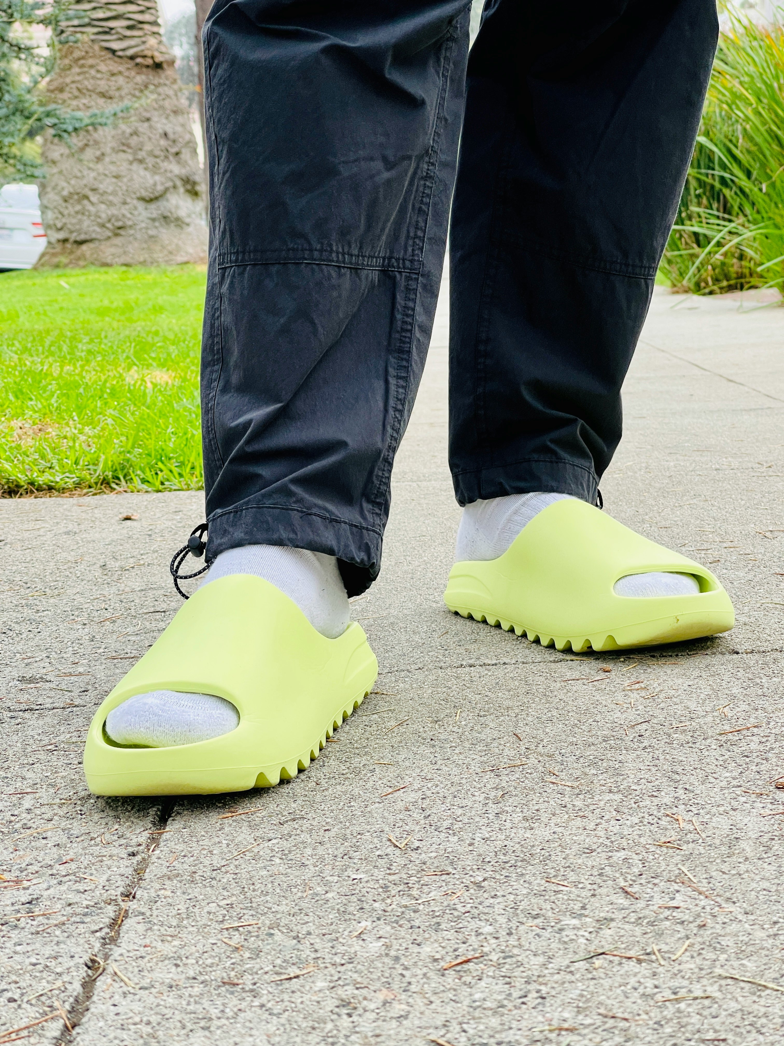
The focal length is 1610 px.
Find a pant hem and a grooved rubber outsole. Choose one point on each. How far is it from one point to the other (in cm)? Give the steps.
Pant hem: at (301, 536), depth ≈ 103.0 cm
Grooved rubber outsole: at (244, 675), depth ≈ 97.4 cm
Difference across the image ≈ 8.9 cm
Depth difference = 103.0 - 97.4 = 5.6 cm
Straight-line distance = √(difference across the image² + depth difference²) = √(8.9² + 5.6²) = 10.5 cm
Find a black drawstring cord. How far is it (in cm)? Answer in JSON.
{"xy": [184, 553], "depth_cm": 114.7}
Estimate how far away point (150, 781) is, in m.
0.930
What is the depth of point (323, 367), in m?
1.044
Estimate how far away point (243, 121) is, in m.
1.029
